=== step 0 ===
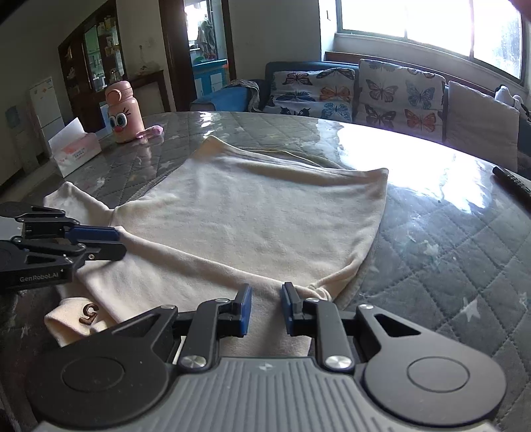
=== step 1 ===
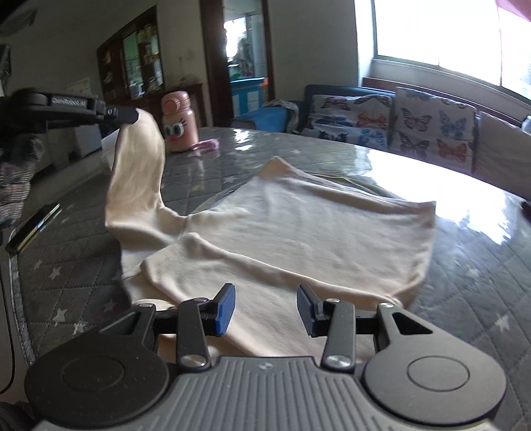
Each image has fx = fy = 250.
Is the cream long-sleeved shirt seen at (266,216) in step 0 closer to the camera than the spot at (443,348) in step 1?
no
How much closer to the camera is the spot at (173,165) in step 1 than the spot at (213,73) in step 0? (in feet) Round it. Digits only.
8
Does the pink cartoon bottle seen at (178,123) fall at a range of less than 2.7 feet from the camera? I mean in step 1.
yes
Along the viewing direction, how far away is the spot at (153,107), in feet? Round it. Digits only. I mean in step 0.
8
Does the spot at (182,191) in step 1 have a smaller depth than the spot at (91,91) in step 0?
yes
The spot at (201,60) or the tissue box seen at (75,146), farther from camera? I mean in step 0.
spot at (201,60)
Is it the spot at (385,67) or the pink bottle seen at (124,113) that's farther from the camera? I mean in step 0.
spot at (385,67)
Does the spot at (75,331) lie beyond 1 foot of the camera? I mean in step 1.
no
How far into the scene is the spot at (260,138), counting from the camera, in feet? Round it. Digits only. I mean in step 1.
2
